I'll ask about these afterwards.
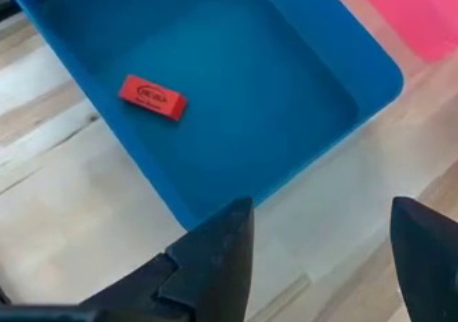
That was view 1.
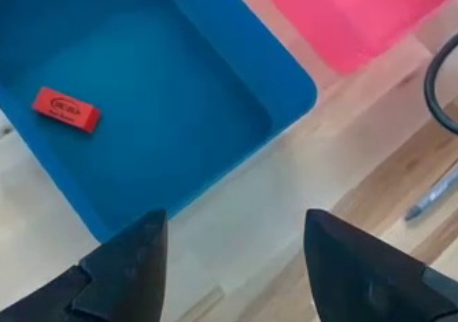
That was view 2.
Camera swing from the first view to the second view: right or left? right
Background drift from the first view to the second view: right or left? left
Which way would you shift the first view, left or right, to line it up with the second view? left
